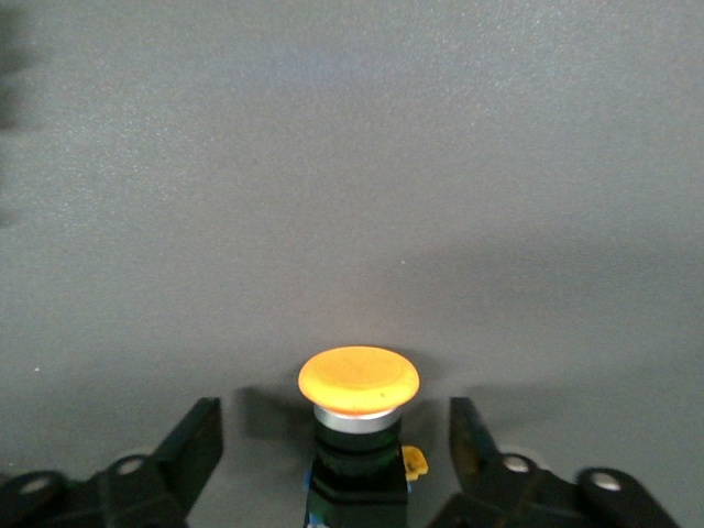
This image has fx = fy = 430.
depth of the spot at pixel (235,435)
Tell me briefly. Around 16.2 centimeters.
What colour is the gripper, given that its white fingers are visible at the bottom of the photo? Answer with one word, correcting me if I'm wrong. Black
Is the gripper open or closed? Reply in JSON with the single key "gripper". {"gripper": "open"}
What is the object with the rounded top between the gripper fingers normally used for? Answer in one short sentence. It is a push button, normally pressed to start, stop or signal something on a machine.
